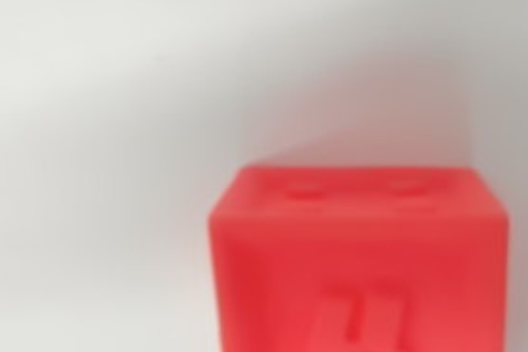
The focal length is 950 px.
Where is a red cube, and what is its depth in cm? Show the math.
Pixel: (361, 275)
Edges: (221, 324), (504, 324)
Size in the image = 504 - 221 = 283 px
Physical size ~ 5.3 cm
Depth = focal length * physical size / size in the image = 950 * 5.3 / 283 = 17.8 cm
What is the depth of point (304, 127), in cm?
21.7
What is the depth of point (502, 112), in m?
0.216
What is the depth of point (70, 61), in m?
0.214
